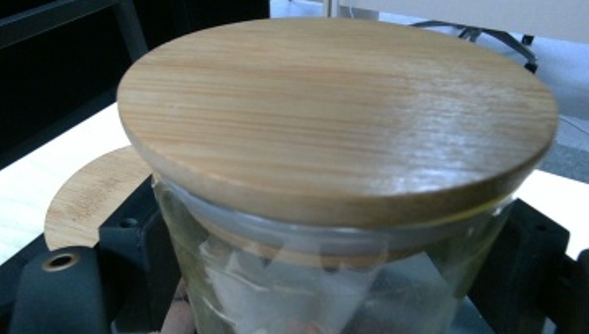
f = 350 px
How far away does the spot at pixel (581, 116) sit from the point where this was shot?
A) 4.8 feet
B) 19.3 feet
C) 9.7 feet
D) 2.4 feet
A
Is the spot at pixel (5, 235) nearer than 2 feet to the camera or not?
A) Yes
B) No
A
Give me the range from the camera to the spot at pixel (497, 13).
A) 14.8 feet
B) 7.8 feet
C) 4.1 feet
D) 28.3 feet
C
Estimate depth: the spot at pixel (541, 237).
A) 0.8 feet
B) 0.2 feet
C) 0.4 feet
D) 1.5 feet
B
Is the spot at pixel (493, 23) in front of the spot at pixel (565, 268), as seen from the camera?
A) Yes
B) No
B
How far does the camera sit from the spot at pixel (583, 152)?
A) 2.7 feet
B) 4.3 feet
B
